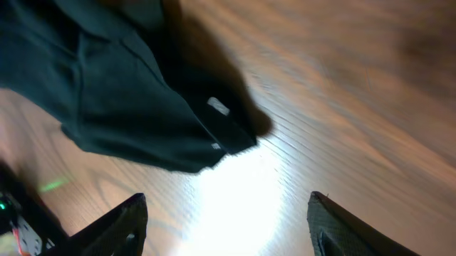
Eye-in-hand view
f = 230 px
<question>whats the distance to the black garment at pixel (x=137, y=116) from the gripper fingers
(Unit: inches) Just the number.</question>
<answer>6.1</answer>
